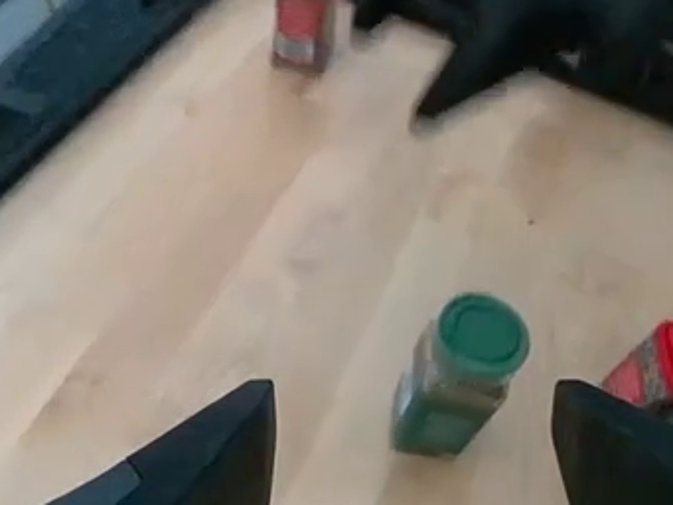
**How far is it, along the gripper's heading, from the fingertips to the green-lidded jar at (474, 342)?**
Approx. 17.2 cm.

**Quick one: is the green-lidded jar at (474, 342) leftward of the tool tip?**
No.

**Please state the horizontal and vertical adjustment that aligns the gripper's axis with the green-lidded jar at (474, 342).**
Right: 4.4 cm / down: 6.0 cm.

